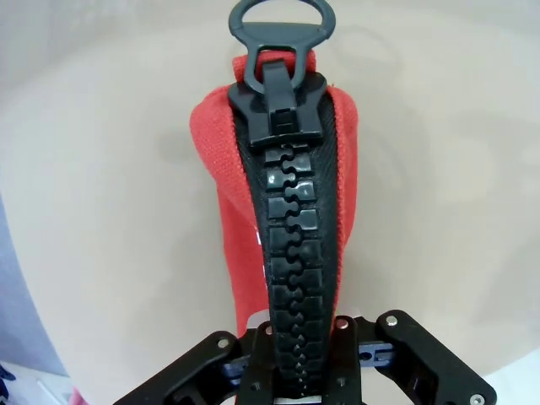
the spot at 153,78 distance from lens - 16.2 centimetres.
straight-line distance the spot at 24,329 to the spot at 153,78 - 196.1 centimetres.
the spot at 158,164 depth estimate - 17.5 centimetres.
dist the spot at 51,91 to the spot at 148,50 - 7.7 centimetres.
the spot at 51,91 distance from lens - 15.9 centimetres.
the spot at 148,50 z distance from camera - 15.7 centimetres.
